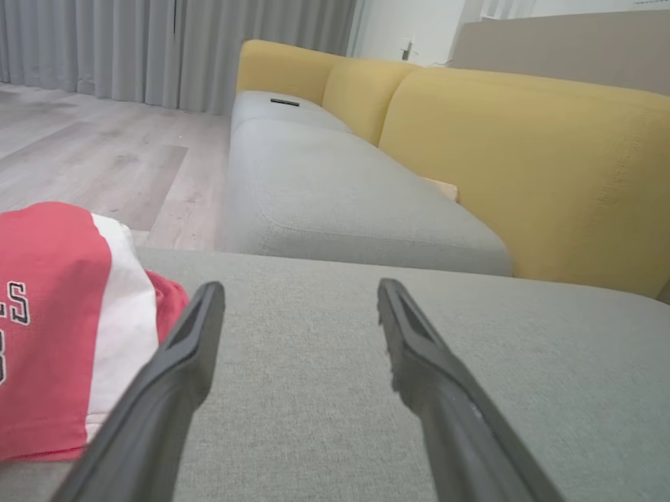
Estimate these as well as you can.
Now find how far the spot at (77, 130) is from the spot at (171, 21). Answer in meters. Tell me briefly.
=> Approximately 1.58 metres.
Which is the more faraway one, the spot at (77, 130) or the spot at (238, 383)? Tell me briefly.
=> The spot at (77, 130).
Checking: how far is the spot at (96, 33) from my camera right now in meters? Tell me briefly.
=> Estimated at 3.00 metres.
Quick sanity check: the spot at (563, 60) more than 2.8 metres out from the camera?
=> No
